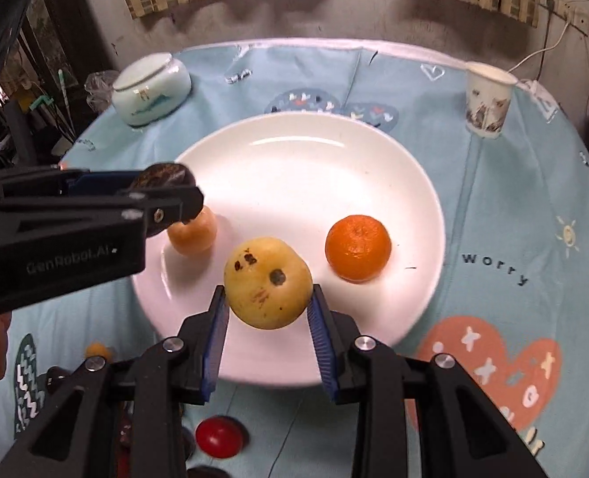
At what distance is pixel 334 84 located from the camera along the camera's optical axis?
0.336 meters

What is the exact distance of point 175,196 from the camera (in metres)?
0.122

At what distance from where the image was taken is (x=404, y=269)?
0.187 m

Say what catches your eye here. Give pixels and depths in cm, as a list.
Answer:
- spotted yellow fruit [267, 288]: 9.8 cm
- small tan fruit [193, 236]: 19.9 cm

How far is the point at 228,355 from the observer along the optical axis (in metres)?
0.167

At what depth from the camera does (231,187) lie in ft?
0.833

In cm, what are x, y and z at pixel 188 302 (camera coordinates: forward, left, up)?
(19.7, 8.1, -5.0)

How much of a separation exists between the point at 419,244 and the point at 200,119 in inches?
12.11

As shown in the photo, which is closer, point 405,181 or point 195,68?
point 405,181

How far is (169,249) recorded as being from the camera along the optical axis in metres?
0.220

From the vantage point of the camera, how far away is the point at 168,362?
6.5 centimetres

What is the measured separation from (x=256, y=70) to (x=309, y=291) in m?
0.408

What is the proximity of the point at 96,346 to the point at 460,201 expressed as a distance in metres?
0.349

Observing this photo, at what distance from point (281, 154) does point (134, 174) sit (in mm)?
155

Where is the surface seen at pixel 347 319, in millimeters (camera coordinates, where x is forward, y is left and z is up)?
(94, -19, -29)

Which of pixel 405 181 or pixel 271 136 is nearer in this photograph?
pixel 405 181

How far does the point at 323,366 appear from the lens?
84 millimetres

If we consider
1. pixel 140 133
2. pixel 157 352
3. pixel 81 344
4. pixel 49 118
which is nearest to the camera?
pixel 157 352
